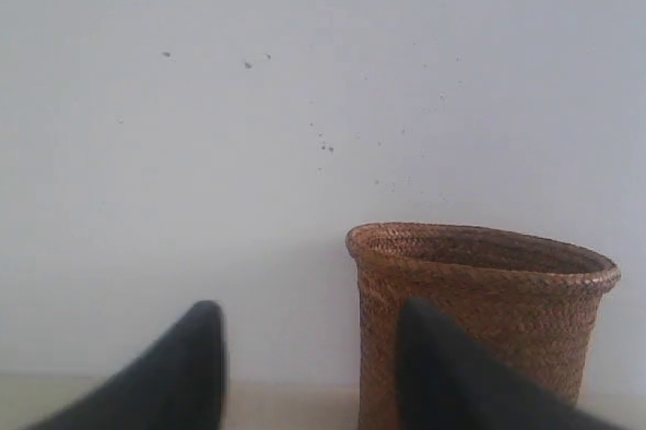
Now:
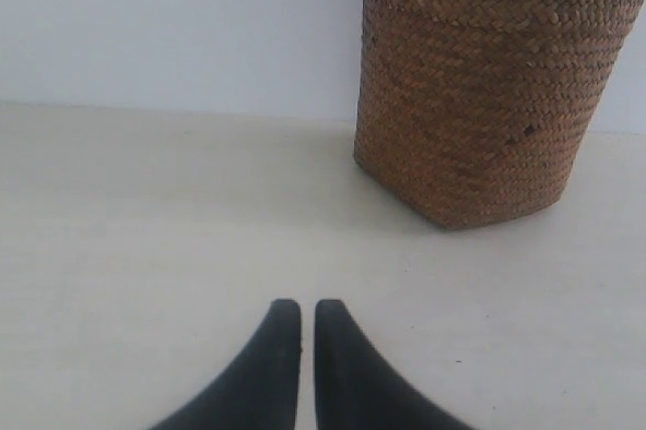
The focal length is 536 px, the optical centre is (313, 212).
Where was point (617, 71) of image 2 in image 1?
[597, 339]
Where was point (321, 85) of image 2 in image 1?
[325, 353]
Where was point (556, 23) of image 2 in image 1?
[524, 331]
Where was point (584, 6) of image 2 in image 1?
[545, 317]
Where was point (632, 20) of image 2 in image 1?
[591, 322]
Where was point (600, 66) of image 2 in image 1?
[572, 361]
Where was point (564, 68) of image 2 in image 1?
[539, 367]
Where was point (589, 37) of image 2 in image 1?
[556, 340]
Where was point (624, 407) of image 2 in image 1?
out of view
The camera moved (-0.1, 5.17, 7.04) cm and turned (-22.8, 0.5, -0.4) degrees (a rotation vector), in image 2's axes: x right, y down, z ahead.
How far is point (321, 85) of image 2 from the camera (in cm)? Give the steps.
Match in image 1: (325, 353)
Lens distortion: small
Without the rotation = (325, 353) rotated by (22.8, -0.5, 0.4) degrees = (320, 136)
Disparity in y = 136 − 85 = 51 px
Pixels from centre = 136 − 212 = -76 px
Depth = (focal length × move down − pixels from centre × move ahead) / disparity = (536 × 5.17 − (-76) × 7.04) / 51 = (2771.12 − (-535.04)) / 51 = 3306.16 / 51 = 64.8 cm
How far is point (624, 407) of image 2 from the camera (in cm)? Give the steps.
Match in image 1: out of view, so can't triangulate
Depth ≈ 33.6 cm
